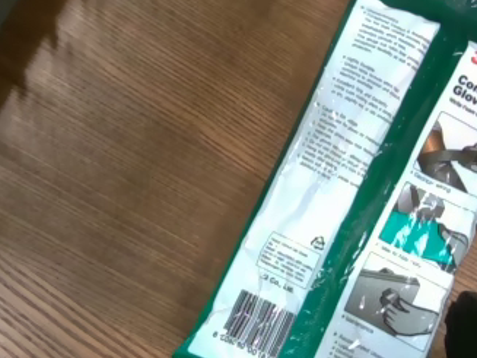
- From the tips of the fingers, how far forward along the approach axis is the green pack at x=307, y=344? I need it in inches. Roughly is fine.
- Close to 5 inches.
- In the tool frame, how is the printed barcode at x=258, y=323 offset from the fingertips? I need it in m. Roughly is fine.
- You'd move 0.03 metres to the right, 0.13 metres down and 0.13 metres forward.
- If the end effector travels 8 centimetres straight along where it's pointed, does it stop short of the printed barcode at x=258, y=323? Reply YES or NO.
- YES
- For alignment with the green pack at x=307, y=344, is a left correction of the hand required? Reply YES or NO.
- NO
